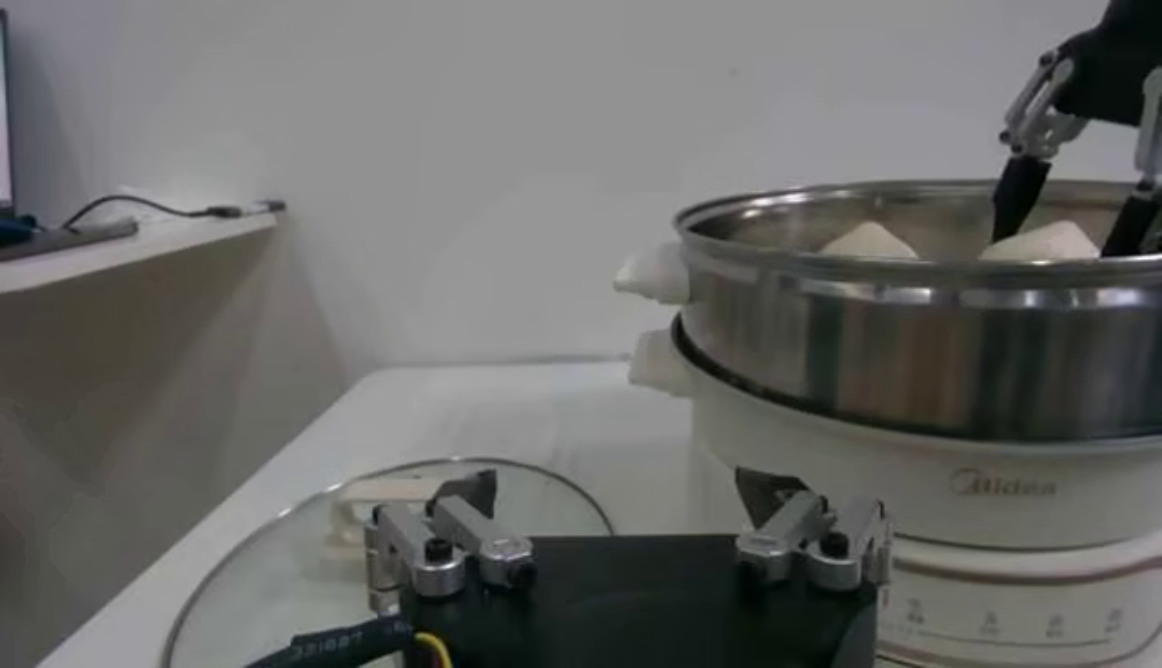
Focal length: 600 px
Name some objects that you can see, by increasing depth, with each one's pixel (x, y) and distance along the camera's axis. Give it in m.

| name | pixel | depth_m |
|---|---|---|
| white electric steamer pot | [846, 342] | 0.252 |
| glass pot lid | [300, 572] | 0.411 |
| white wall shelf | [153, 240] | 0.565 |

